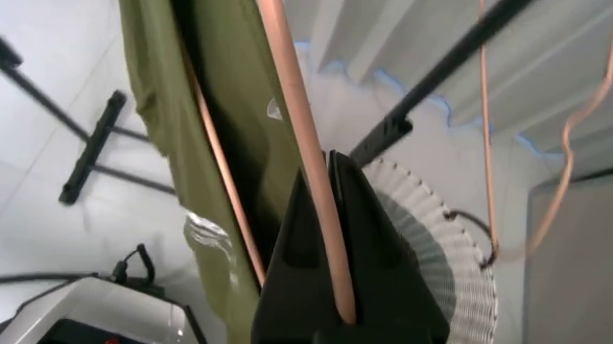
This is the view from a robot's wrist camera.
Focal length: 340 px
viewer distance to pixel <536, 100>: 47 inches
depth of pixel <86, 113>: 43 inches
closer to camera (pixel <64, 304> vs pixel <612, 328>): pixel <64, 304>
